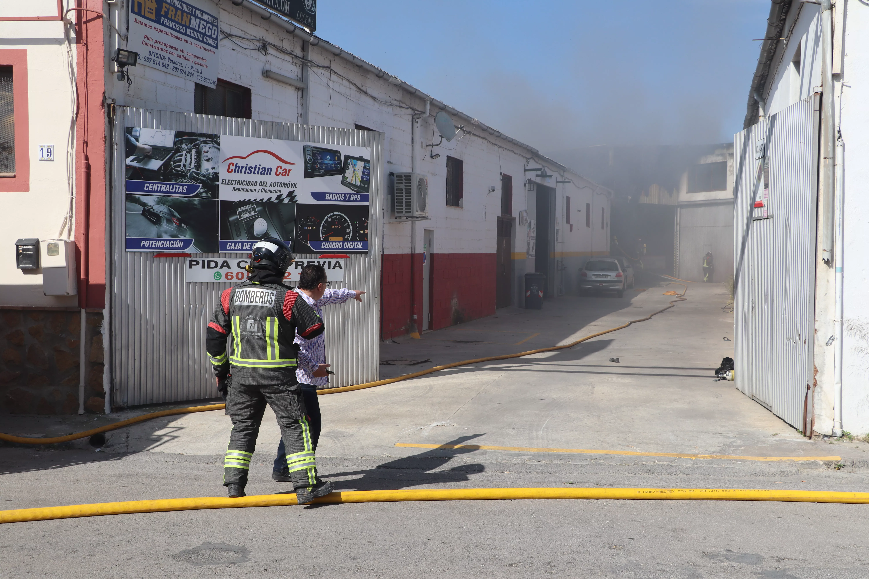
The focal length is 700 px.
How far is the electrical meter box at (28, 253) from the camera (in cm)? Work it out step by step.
Endpoints: (27, 238), (27, 269)
Actual span ≈ 31.6 cm
Span in pixels = 269 − 238 = 31 px
Distance = focal length × actual span ÷ span in pixels = 700 × 31.6 ÷ 31 = 713.5 cm
